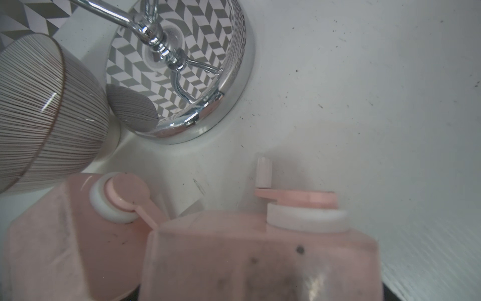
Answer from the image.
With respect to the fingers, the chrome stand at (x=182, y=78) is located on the left.
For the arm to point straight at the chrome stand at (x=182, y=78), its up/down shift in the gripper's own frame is 76 mm up.
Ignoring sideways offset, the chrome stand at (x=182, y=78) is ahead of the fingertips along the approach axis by 97 mm.
